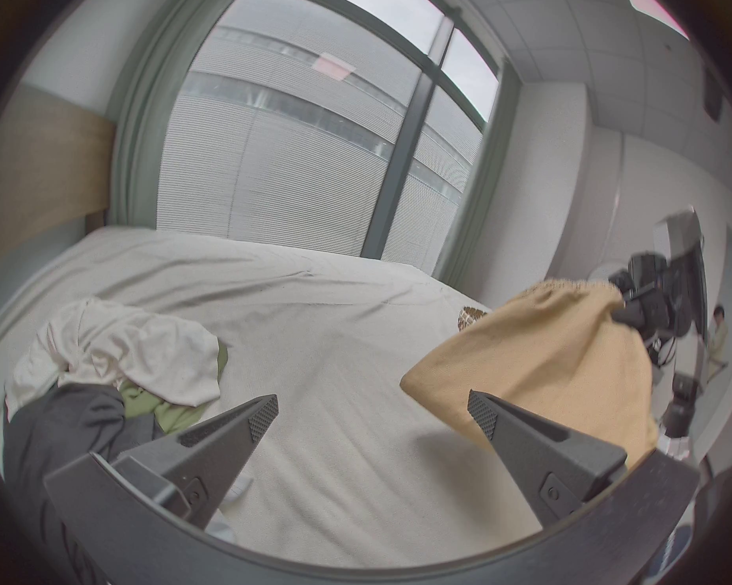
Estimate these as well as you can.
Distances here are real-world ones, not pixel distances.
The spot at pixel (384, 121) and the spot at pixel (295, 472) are 1.707 metres apart.
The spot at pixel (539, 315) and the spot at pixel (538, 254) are 1.891 metres apart.
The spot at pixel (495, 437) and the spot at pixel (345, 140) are 1.456 metres apart.
